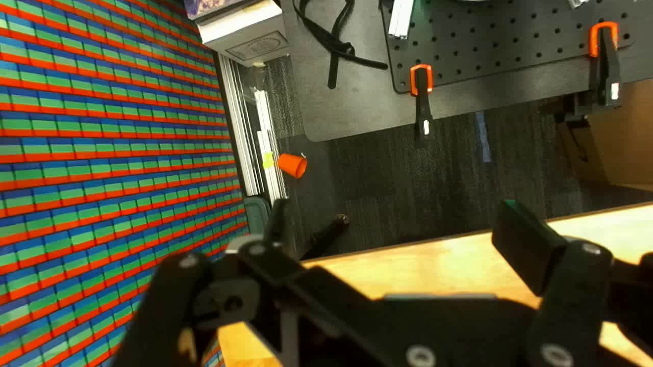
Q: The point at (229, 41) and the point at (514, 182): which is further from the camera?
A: The point at (514, 182)
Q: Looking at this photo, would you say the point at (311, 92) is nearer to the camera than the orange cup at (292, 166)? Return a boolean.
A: True
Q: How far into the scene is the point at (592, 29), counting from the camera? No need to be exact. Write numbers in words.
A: Forty-eight centimetres
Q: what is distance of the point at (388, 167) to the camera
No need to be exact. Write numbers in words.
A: One hundred thirty-seven centimetres
